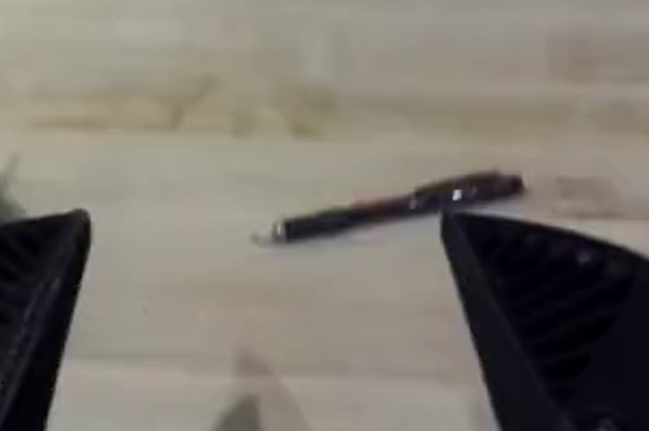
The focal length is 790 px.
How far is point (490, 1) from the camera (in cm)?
49.6
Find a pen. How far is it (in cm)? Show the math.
Position in the image: (477, 188)
Opposite edges: (253, 236), (520, 179)
Apparent span = √((520 - 253)² + (236 - 179)²) = 273 px
Physical span ≈ 14.3 cm
Depth = focal length · physical span / apparent span = 790 · 14.3 / 273 = 41.4 cm
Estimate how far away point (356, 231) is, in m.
0.408
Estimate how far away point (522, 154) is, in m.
0.430
